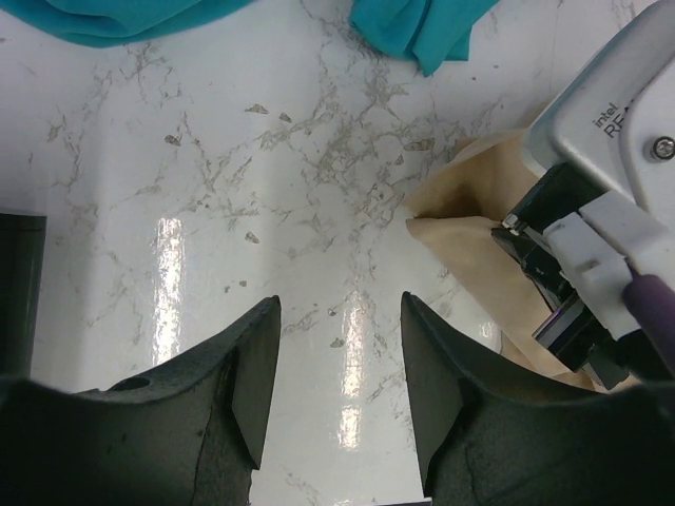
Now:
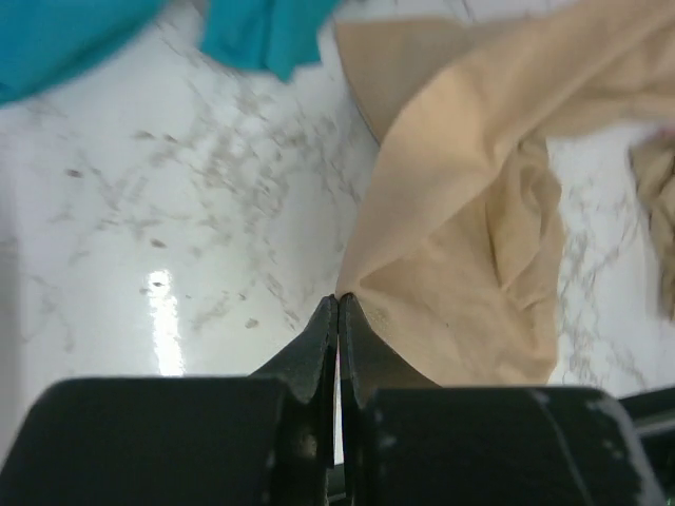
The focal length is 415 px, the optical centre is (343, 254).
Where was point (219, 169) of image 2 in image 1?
[333, 162]
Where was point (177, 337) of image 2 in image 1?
hidden
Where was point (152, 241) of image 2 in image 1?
[245, 232]
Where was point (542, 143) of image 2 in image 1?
out of view
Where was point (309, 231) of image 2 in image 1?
[416, 249]
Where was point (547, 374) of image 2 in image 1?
hidden
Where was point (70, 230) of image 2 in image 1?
[157, 203]
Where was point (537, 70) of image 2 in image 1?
out of view
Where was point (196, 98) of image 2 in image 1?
[322, 74]
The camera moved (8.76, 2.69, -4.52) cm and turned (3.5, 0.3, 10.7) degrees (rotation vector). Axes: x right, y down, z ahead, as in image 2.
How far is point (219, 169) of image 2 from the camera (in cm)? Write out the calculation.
Same point in image 1: (333, 162)
Lens distortion: small
Corrected for the turn = (333, 162) rotated by (-3.5, -0.3, -10.7) degrees = (317, 192)
Parallax in x = 317 - 219 = 98 px
Pixels from centre = 317 - 343 = -26 px
Depth = (focal length * move right - pixels from centre * move ahead) / parallax = (415 * 8.76 - (-26) * (-4.52)) / 98 = (3635.4 - 117.52) / 98 = 3517.88 / 98 = 35.9 cm
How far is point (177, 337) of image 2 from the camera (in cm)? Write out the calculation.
Same point in image 1: hidden, so can't triangulate
Depth by eye ~ 34.8 cm
